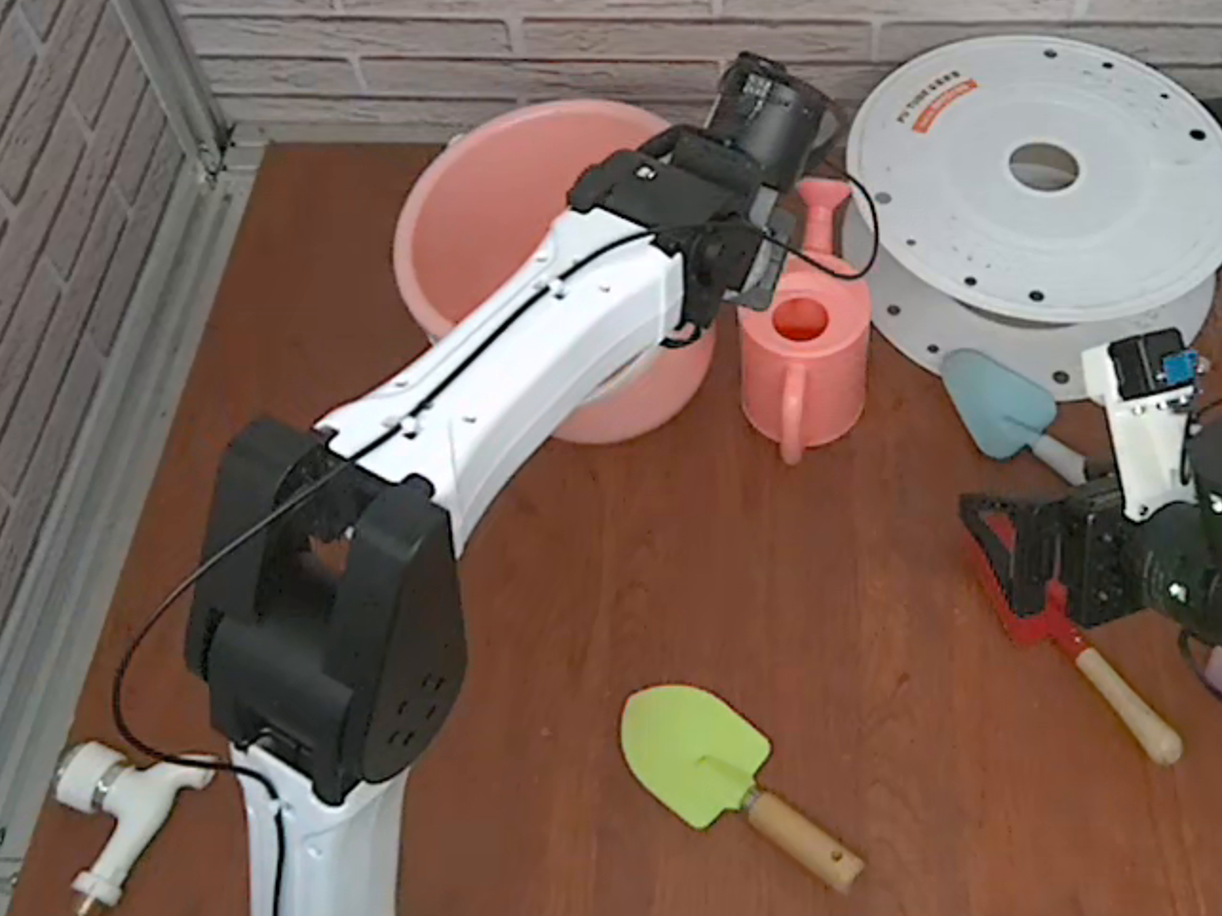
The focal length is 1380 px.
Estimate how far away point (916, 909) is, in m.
0.832
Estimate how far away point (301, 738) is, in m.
0.521
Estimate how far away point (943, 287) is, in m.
0.995
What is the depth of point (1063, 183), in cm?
106.9
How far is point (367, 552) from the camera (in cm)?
49.1
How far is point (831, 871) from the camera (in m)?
0.814
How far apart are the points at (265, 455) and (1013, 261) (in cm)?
61.9
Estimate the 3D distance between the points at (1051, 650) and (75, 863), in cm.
62.5
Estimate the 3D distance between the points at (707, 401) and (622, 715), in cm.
23.5
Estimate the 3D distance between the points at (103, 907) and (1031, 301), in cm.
70.2
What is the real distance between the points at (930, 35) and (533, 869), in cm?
71.1
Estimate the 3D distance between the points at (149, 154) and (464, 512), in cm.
80.8
